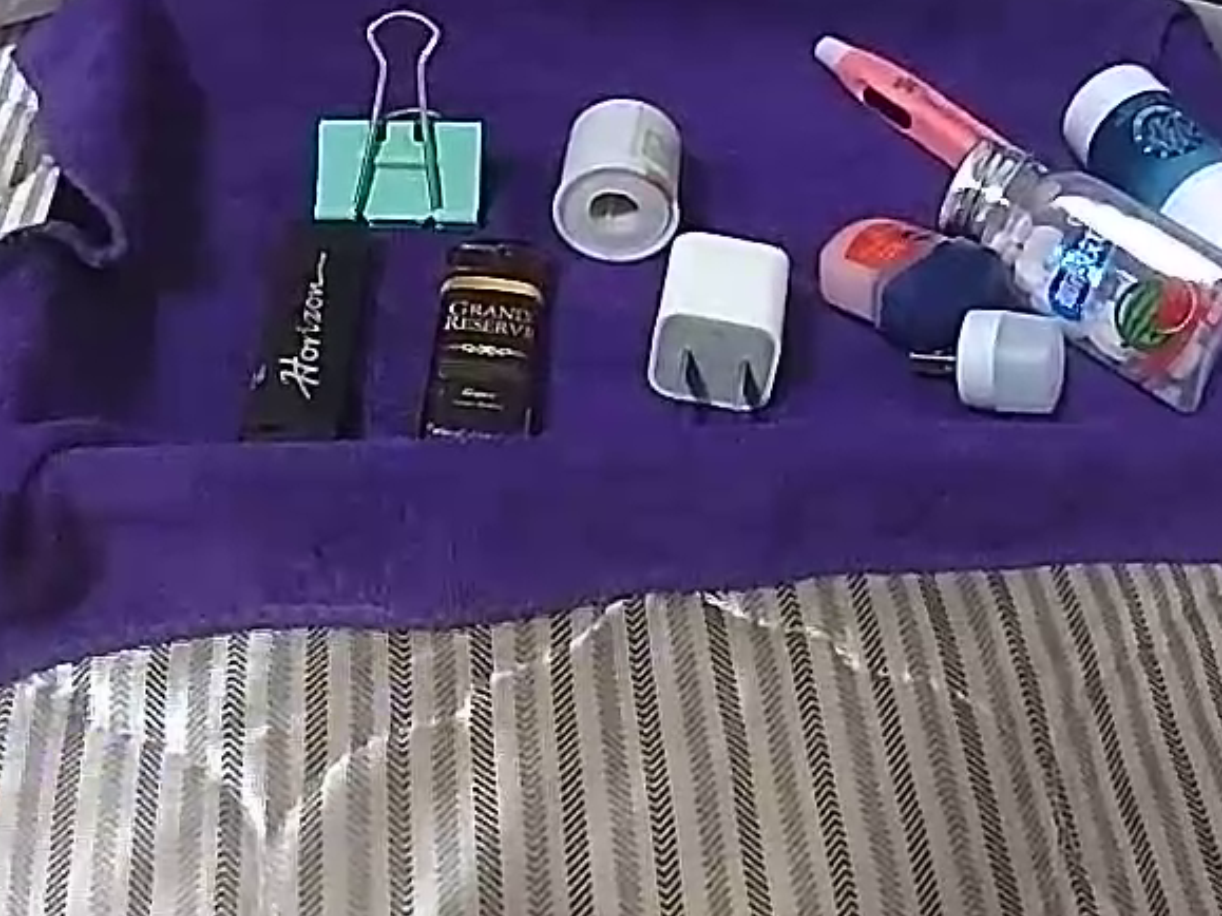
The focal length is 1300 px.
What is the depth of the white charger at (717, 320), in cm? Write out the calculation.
Physical span ≈ 2.7 cm
Edges: (657, 310), (782, 332)
Apparent span = √((782 − 657)² + (332 − 310)²) = 127 px
Distance from the camera = focal length × physical span / apparent span = 1300 × 2.7 / 127 = 27.6 cm
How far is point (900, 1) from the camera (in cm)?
36.2
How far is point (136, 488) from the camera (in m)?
0.229
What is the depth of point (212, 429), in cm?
27.3
